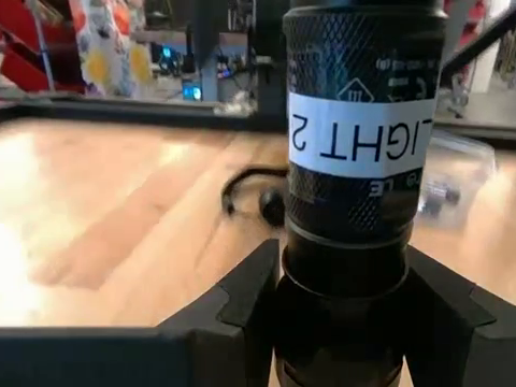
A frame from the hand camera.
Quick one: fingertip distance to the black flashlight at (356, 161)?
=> 2.0 in
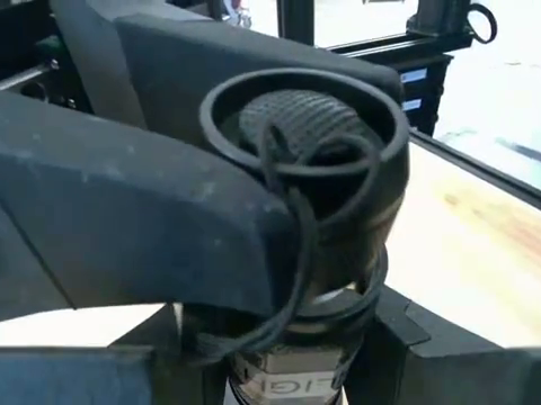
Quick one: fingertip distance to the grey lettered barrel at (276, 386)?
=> 1.6 in
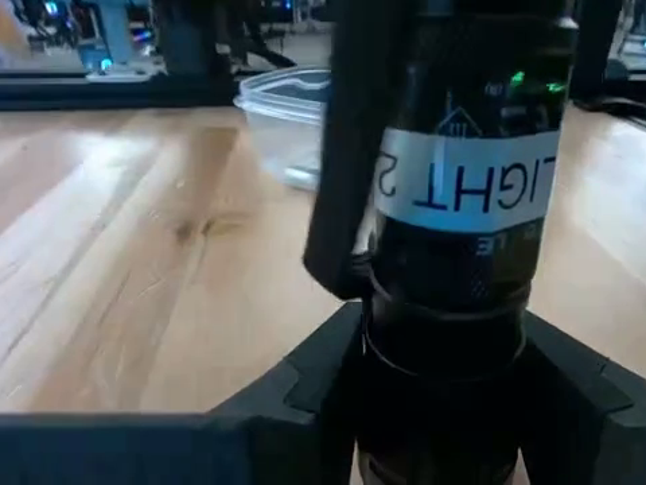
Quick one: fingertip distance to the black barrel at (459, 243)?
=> 1.9 in
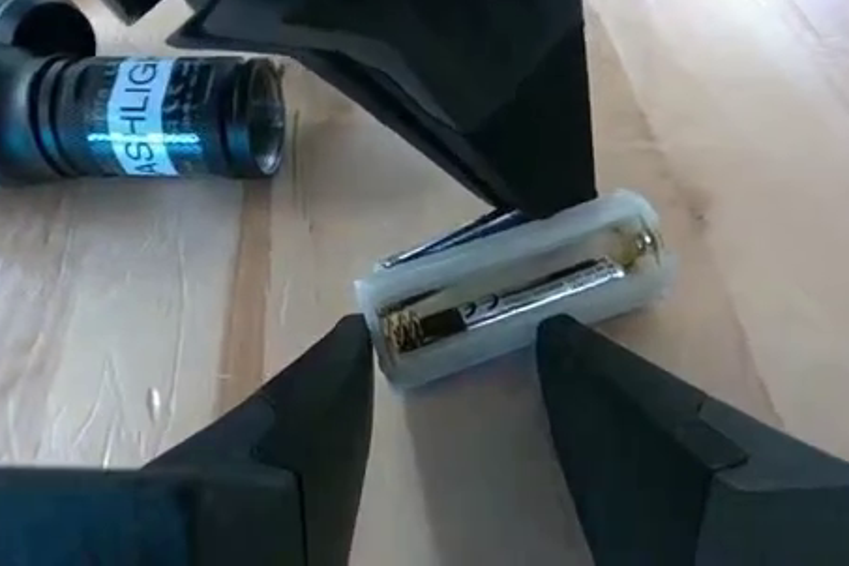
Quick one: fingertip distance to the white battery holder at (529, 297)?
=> 0.6 in
